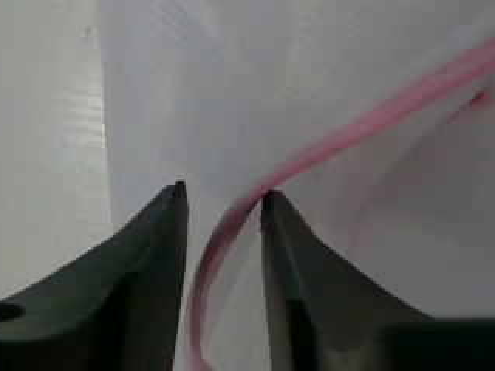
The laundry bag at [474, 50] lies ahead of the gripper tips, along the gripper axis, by 3.9 centimeters.
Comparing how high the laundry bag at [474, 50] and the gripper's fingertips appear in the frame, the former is higher.
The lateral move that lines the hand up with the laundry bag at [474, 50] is 6.7 centimeters to the right.
